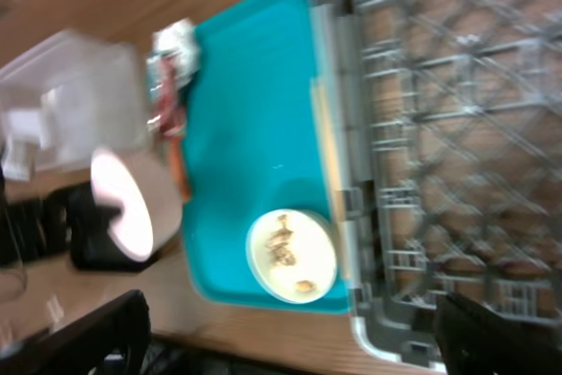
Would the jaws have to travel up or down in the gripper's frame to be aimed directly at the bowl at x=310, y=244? down
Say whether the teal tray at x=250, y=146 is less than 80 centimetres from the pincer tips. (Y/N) Y
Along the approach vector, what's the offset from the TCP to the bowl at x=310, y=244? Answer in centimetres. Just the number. 29.5
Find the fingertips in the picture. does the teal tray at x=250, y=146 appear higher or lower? higher
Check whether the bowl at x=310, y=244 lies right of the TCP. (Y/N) Y
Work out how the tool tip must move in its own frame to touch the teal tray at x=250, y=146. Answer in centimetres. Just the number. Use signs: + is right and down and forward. -6.2, 7.6, 38.5
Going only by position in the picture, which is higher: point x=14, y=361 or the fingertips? the fingertips
